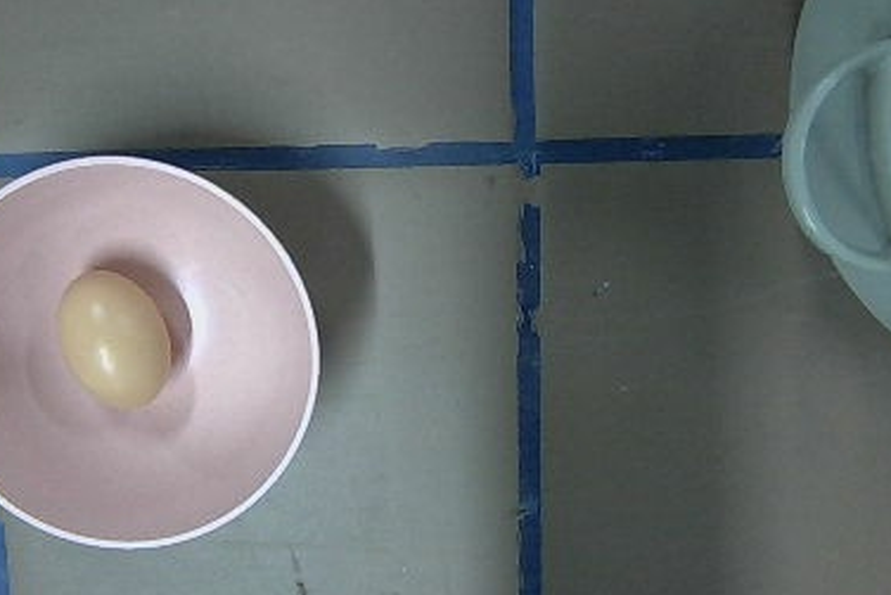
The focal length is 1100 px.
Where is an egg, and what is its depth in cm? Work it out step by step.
Pixel: (112, 333)
Edge pixels: (65, 289), (162, 387)
Span in the image = sqrt((162 - 65)^2 + (387 - 289)^2) = 138 px
Physical span: about 5.6 cm
Depth = focal length * physical span / span in the image = 1100 * 5.6 / 138 = 44.6 cm
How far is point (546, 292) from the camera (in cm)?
47.0
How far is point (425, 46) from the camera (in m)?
0.46
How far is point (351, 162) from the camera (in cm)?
46.4
